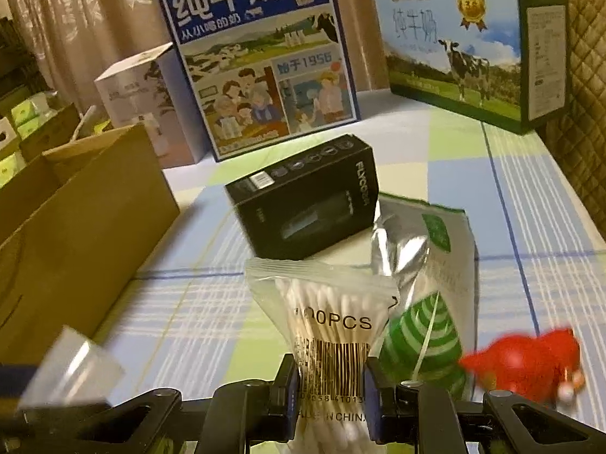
(1) Camera-to-cardboard box at (477, 46) range (inches)?
Solution: Maybe 17.3 inches.
(2) Would the black box at (314, 197) make it through a 6 inches-wide passage? True or false?
Solution: True.
(3) So how long's the black box at (314, 197) (inches)?
Solution: I'd guess 4.9 inches.
